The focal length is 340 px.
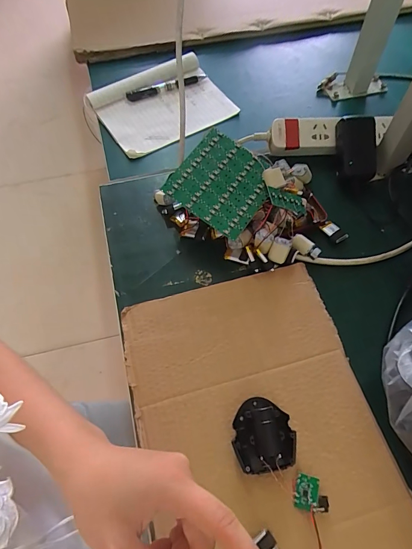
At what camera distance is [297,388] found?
329 mm

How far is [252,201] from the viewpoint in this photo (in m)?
0.390

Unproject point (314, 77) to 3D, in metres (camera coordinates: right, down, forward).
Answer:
(0.199, -0.360, 0.620)

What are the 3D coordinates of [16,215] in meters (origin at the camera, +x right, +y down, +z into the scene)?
(-0.847, -0.265, 1.517)

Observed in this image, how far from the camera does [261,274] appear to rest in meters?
0.389

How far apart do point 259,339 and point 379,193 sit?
26.6 cm

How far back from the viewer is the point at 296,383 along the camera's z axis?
1.086ft

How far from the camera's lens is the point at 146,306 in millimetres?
373

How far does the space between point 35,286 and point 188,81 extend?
106.3 cm

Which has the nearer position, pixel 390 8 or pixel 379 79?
pixel 390 8

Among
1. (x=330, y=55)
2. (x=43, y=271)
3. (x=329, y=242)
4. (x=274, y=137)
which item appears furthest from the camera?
(x=43, y=271)

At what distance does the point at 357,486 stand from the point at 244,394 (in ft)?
0.389

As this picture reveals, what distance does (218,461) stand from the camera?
0.301 meters

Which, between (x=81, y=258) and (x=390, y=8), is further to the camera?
(x=81, y=258)

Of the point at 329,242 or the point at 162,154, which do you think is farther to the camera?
the point at 162,154

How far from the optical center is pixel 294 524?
0.276 meters

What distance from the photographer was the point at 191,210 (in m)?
0.385

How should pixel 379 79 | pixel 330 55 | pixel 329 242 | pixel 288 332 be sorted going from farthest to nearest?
pixel 330 55 → pixel 379 79 → pixel 329 242 → pixel 288 332

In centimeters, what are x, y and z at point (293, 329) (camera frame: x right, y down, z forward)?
(9.2, 5.8, 35.7)

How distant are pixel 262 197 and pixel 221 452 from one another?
269 millimetres

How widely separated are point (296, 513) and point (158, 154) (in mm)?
464

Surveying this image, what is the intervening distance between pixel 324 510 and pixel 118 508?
0.566ft

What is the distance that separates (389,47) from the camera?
0.648m
